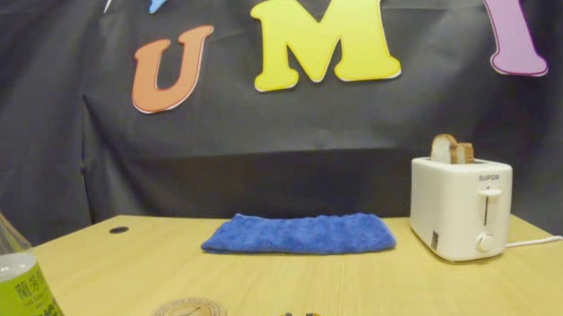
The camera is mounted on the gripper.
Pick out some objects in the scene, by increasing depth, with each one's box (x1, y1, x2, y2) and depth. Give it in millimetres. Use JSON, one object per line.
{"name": "white toaster", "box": [410, 158, 513, 261], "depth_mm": 373}
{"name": "bread slice", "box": [430, 134, 457, 163], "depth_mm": 477}
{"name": "blue towel", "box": [202, 213, 395, 254], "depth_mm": 531}
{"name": "orange letter", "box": [132, 25, 213, 114], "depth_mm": 769}

